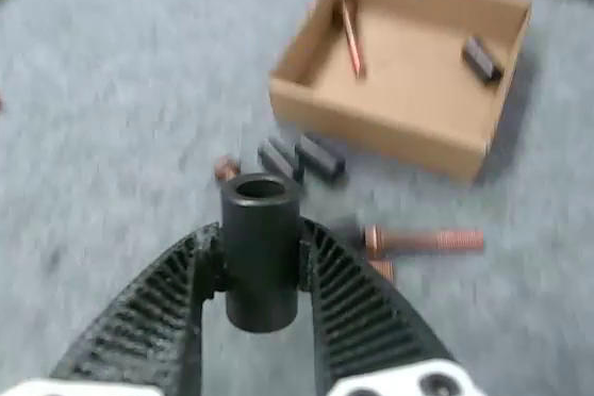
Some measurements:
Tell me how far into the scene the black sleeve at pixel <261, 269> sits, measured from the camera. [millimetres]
119 mm
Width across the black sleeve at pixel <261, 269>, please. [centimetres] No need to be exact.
2 cm
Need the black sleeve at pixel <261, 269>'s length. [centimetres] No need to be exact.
4 cm
